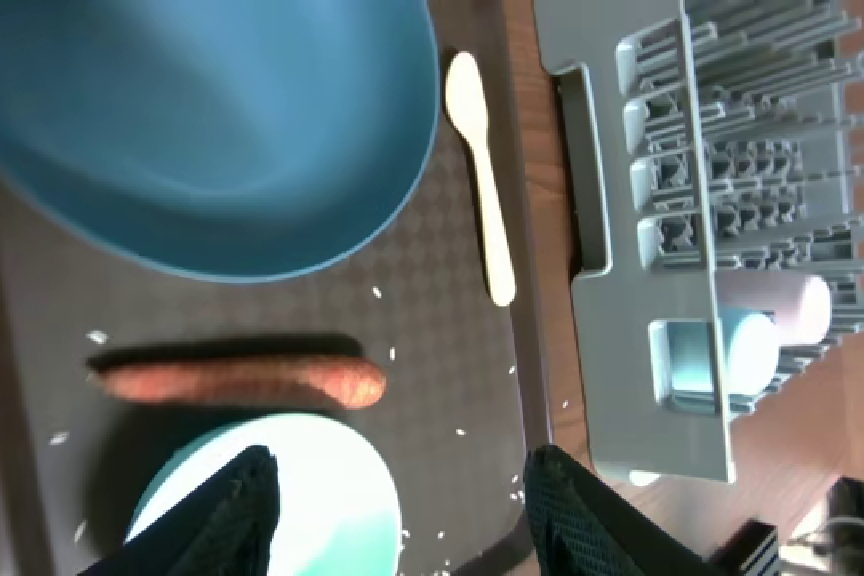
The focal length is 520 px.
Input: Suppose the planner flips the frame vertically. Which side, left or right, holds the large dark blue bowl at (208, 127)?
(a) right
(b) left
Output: (b)
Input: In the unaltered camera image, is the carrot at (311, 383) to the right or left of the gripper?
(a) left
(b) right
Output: (a)
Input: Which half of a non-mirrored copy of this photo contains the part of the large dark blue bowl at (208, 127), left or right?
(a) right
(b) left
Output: (b)
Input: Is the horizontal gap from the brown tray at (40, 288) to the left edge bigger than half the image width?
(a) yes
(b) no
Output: (b)
